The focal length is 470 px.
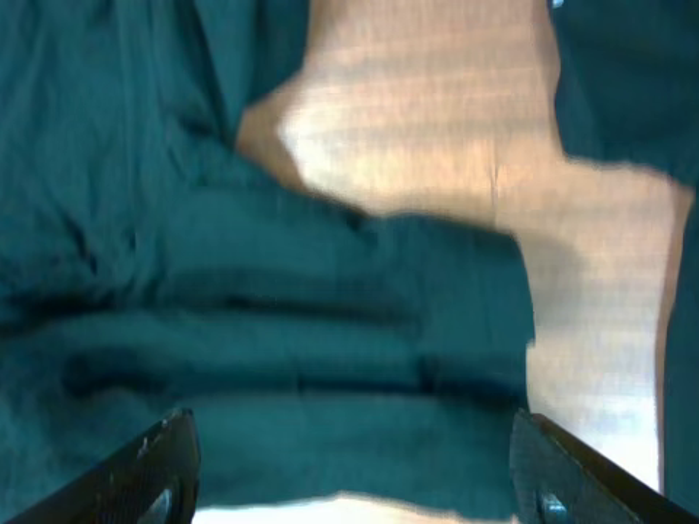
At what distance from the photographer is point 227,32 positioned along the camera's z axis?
32.4 centimetres

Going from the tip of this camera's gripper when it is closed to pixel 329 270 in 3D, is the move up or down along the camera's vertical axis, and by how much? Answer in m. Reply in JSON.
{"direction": "up", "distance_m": 0.029}

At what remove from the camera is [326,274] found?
0.340 m

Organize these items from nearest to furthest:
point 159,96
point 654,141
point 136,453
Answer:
point 136,453 < point 654,141 < point 159,96

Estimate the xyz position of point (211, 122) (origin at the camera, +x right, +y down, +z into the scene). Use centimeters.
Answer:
(-9.9, -10.0, 34.2)

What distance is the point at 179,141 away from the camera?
34.4cm

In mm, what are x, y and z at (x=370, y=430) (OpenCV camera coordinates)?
(15, 119, 335)

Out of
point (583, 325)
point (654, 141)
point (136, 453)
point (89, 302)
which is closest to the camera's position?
point (136, 453)

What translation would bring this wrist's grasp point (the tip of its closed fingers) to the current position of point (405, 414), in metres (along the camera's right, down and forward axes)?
(0.036, 0.071, 0.232)

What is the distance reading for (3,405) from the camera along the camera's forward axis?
1.285 ft

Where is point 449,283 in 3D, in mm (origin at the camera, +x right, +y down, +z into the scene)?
(67, 14, 314)

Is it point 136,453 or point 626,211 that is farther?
point 626,211

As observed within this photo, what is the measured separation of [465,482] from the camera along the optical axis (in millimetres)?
321

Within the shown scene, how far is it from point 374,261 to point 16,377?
31.2 centimetres

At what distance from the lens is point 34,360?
394mm

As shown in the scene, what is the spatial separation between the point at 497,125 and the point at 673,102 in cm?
10.0

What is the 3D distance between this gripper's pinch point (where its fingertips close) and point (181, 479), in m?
0.035

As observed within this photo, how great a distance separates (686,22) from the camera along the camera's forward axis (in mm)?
254

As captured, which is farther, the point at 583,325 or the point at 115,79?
the point at 115,79

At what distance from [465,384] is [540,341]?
60 millimetres

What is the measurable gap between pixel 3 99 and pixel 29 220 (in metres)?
0.100

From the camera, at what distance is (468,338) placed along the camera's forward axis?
31.4 cm

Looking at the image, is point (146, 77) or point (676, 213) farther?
point (146, 77)

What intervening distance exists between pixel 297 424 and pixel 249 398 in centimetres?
4.1

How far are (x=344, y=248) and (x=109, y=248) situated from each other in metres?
0.191

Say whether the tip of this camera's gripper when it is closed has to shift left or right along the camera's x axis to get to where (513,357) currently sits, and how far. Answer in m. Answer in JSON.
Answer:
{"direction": "right", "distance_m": 0.107}

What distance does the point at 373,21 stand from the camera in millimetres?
318
